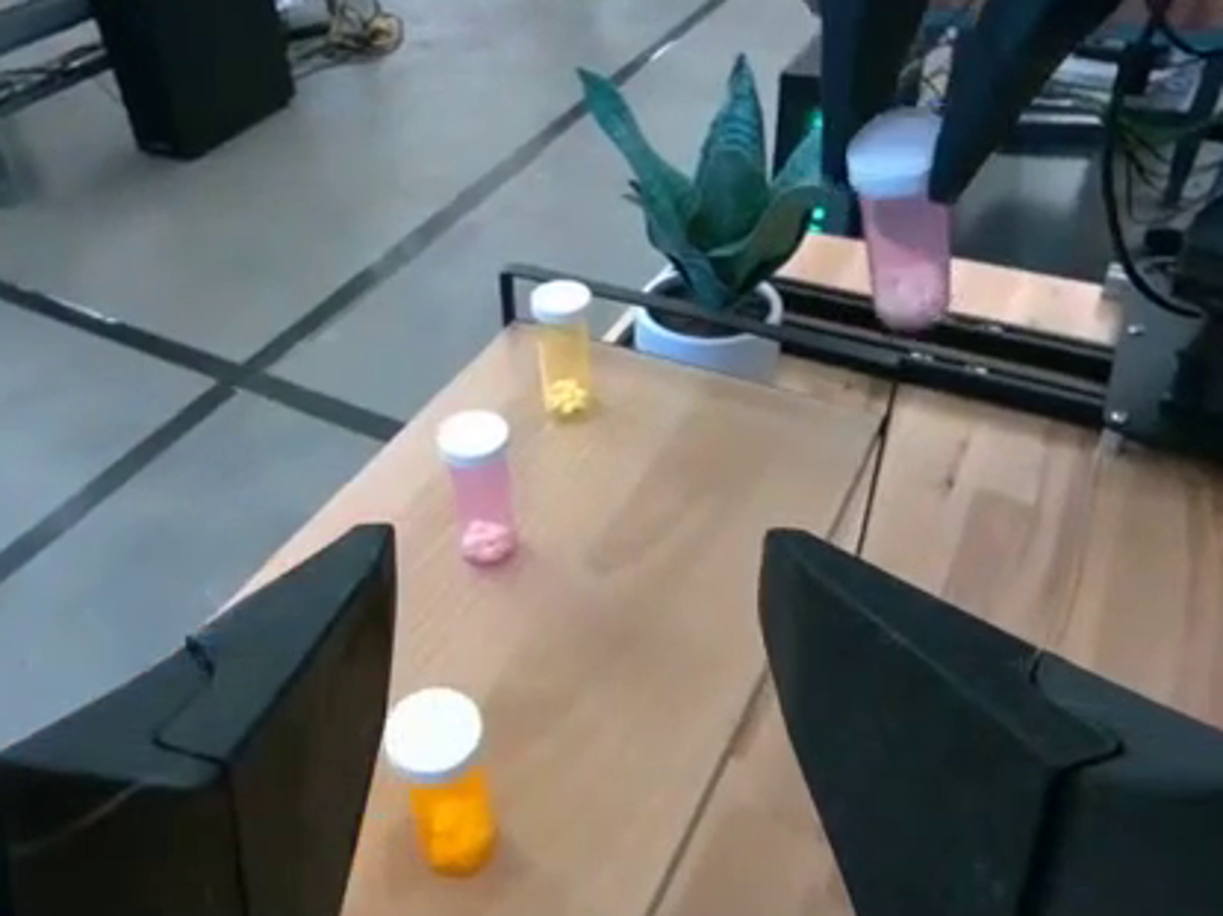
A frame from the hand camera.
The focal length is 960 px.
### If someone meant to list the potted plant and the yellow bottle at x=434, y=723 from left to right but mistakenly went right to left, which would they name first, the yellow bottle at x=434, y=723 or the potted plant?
the potted plant

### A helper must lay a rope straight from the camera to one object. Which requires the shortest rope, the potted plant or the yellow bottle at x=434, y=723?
the yellow bottle

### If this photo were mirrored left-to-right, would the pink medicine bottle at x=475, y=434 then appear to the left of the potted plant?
no

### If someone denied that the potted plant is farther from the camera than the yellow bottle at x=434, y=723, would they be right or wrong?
wrong

